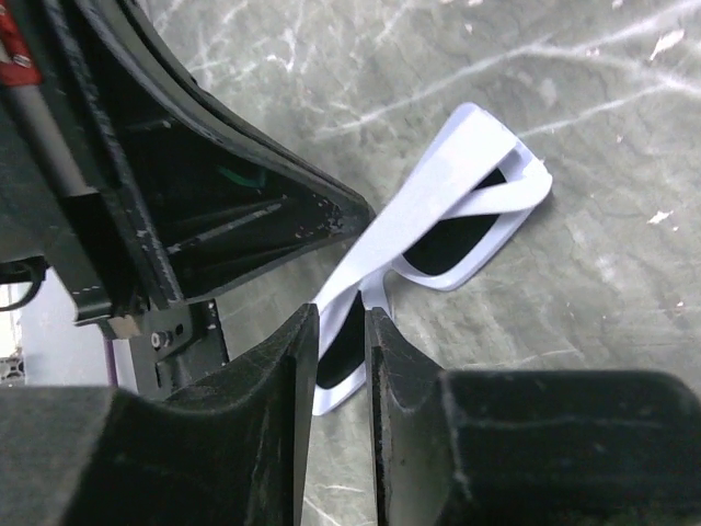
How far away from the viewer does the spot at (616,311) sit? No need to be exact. 5 inches
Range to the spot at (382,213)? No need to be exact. 6 inches
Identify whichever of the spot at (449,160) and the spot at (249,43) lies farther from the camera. the spot at (249,43)
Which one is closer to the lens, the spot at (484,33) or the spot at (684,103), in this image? the spot at (684,103)
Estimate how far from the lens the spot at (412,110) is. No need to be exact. 7 inches
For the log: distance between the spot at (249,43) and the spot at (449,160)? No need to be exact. 7 inches
